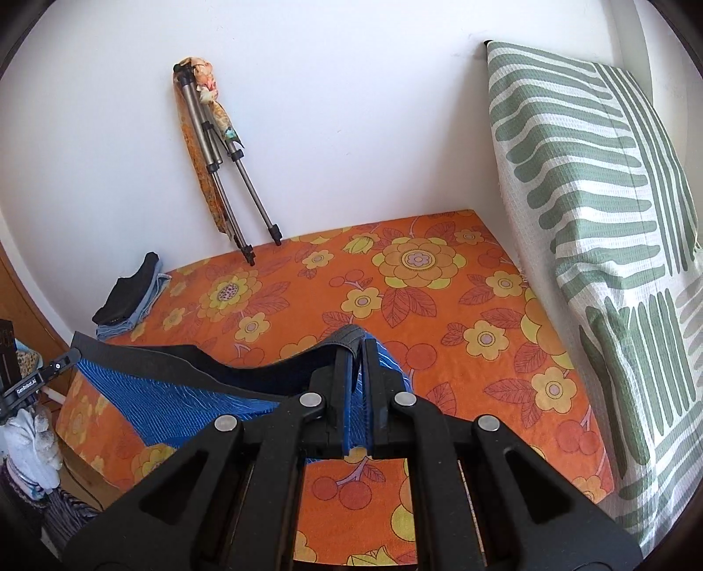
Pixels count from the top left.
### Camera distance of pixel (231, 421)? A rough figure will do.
6cm

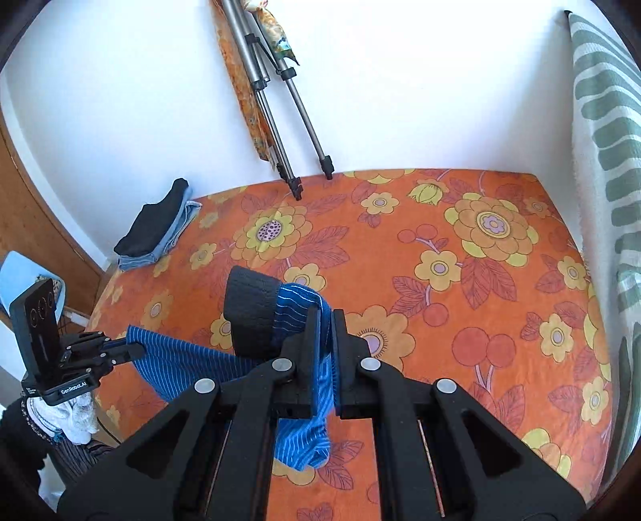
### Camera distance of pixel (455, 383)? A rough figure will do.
6cm

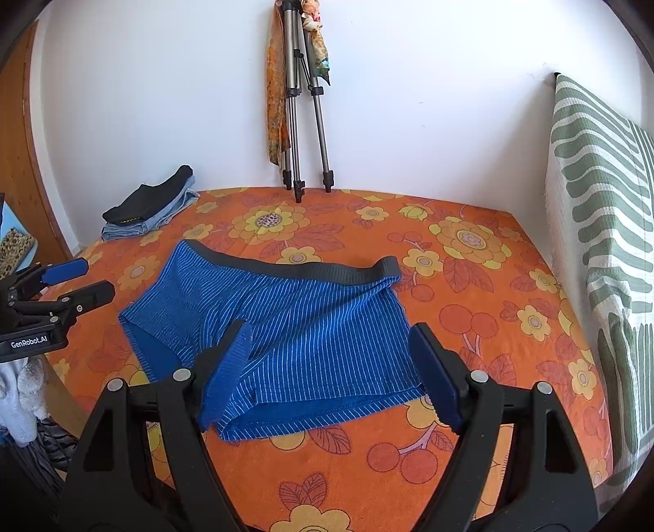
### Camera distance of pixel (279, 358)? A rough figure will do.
24cm

